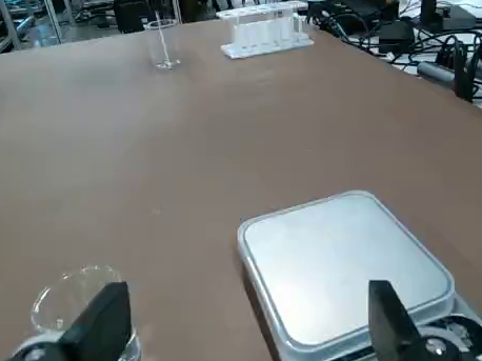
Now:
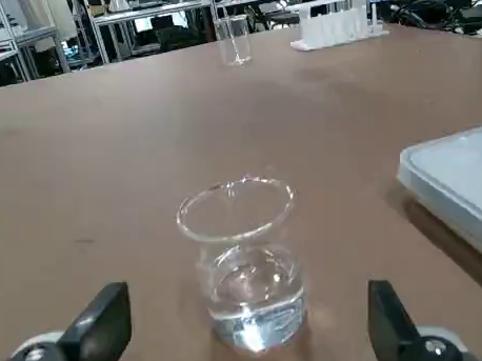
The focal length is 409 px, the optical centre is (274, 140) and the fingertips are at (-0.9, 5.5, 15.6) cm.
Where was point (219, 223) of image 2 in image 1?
[66, 311]
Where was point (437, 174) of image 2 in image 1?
[256, 250]
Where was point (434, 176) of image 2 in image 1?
[252, 253]
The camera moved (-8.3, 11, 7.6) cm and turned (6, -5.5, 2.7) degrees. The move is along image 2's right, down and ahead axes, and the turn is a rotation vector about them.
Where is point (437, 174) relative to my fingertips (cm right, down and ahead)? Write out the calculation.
Same point in image 1: (256, 250)
Lens distortion: small
Corrected for the turn = (256, 250) rotated by (-6, 5.5, -2.7) degrees = (302, 297)
Shift in x = 302 - 437 = -135 px
Pixels from centre = 302 - 274 = 28 px
Depth = (focal length * move right - pixels from centre * move ahead) / shift = (409 * (-8.3) - 28 * 7.6) / (-135) = (-3394.7 - 212.8) / (-135) = -3607.5 / (-135) = 26.7 cm
Right of the camera = (x - centre x) * depth / focal length = (437 - 274) * 26.7 / 409 = 10.6 cm
Down from the camera = (y - centre y) * depth / focal length = (174 - 140) * 26.7 / 409 = 2.2 cm
Offset = (right, down, depth) - fingertips = (10.6, 2.2, 26.7) - (-0.9, 5.5, 15.6) = (11.5, -3.3, 11.1) cm
Would closing now pinch that exact spot? no
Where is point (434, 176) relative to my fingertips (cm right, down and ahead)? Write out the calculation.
Same point in image 1: (252, 253)
Lens distortion: small
Corrected for the turn = (252, 253) rotated by (-6, 5.5, -2.7) degrees = (298, 301)
Shift in x = 298 - 434 = -136 px
Pixels from centre = 298 - 274 = 24 px
Depth = (focal length * move right - pixels from centre * move ahead) / shift = (409 * (-8.3) - 24 * 7.6) / (-136) = (-3394.7 - 182.4) / (-136) = -3577.1 / (-136) = 26.3 cm
Right of the camera = (x - centre x) * depth / focal length = (434 - 274) * 26.3 / 409 = 10.3 cm
Down from the camera = (y - centre y) * depth / focal length = (176 - 140) * 26.3 / 409 = 2.3 cm
Offset = (right, down, depth) - fingertips = (10.3, 2.3, 26.3) - (-0.9, 5.5, 15.6) = (11.2, -3.2, 10.7) cm
Would closing now pinch that exact spot? no
